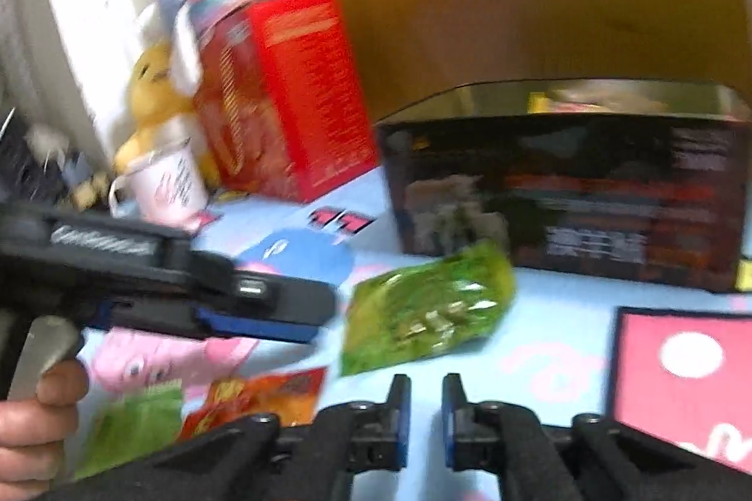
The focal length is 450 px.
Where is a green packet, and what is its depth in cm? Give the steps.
Location: (426, 306)
Edge pixels: (343, 341), (515, 276)
Size in the image = sqrt((515 - 343)^2 + (341 - 276)^2) = 184 px
Physical size: about 8.7 cm
Depth = focal length * physical size / size in the image = 450 * 8.7 / 184 = 21.3 cm
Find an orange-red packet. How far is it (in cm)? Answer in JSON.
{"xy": [265, 391], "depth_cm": 19.8}
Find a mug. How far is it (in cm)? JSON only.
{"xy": [161, 186], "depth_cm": 43.3}
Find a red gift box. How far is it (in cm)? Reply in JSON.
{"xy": [290, 93], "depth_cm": 36.4}
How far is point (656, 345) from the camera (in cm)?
16.7
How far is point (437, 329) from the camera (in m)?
0.195
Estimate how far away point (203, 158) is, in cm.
50.5
